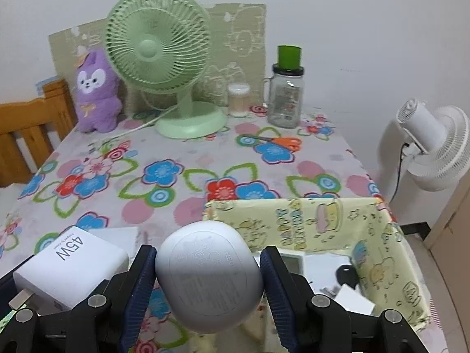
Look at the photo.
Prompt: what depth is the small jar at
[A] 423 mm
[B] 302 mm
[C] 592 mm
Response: [C] 592 mm

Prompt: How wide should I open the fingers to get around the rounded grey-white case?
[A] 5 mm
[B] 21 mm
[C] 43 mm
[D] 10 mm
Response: [C] 43 mm

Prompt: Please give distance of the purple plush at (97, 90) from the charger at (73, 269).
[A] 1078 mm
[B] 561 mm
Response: [B] 561 mm

